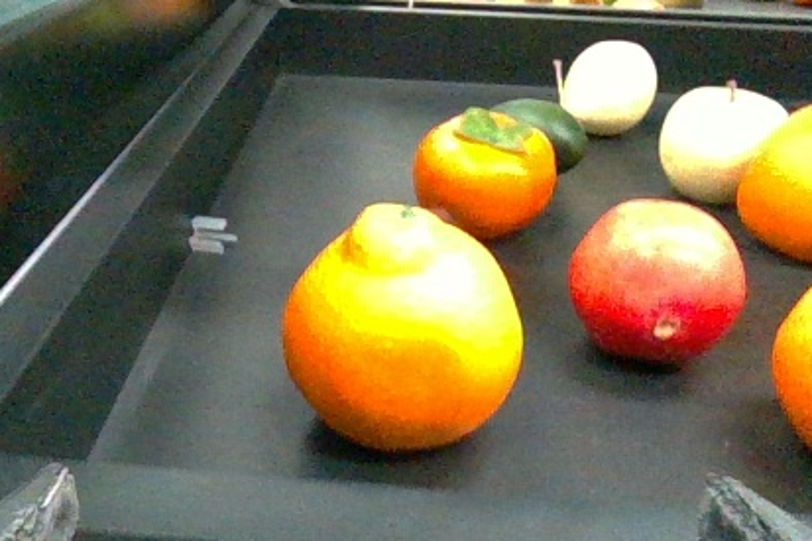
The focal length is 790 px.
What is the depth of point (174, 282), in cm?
43.7
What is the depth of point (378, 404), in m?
0.282
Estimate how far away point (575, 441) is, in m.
0.322
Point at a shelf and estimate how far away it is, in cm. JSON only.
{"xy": [262, 229], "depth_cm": 51.5}
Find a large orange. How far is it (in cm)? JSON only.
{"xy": [404, 327], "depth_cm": 27.0}
